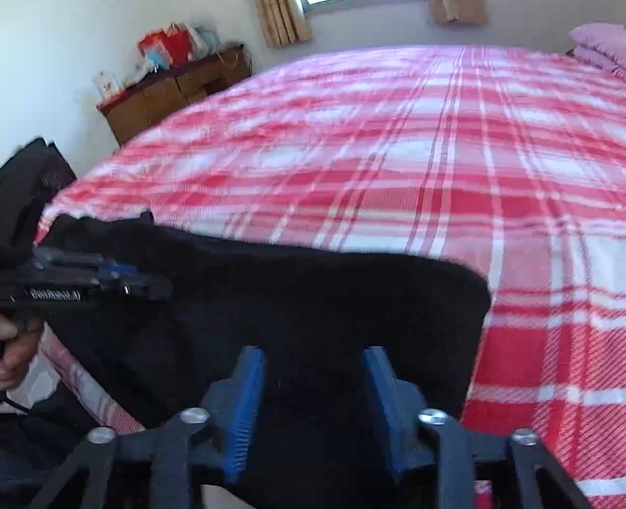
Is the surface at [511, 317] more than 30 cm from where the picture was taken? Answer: Nope
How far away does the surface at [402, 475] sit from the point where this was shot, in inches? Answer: 2.4 in
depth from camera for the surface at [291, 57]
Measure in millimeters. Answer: 2261 mm
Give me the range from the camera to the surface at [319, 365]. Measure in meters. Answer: 0.147 m
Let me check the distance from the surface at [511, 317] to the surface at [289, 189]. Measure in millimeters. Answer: 233 mm
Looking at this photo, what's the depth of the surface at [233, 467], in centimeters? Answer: 6.2 cm
